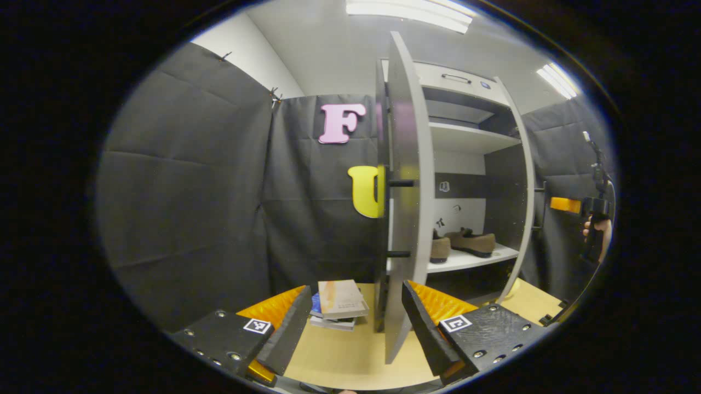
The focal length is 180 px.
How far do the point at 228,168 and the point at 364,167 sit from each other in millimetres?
737

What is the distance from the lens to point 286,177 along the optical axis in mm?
985

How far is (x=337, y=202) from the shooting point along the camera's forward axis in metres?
0.971

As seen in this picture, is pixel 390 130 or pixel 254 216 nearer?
pixel 390 130

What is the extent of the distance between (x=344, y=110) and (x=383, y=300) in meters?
1.158

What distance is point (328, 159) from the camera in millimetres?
986

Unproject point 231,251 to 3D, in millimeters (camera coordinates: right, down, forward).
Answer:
(-598, 295, 689)

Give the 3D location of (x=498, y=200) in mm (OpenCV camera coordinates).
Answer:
(607, 2, 535)

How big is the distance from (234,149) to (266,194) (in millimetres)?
377

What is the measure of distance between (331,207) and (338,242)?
0.227 m

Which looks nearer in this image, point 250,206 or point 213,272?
point 213,272

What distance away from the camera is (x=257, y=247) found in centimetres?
88.8

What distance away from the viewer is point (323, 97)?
101.5cm

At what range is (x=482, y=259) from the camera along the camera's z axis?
16.54 inches

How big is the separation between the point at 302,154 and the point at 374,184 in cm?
47.9

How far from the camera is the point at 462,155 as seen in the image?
25.26 inches

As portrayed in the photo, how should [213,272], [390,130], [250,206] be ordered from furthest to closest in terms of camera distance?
[250,206] → [213,272] → [390,130]

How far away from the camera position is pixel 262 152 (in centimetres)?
97.4

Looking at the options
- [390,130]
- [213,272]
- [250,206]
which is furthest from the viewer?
[250,206]

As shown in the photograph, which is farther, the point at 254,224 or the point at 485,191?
the point at 254,224

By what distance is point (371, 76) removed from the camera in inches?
68.64

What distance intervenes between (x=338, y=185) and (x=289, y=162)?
344mm

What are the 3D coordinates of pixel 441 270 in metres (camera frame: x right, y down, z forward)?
(0.262, 0.233, 0.422)
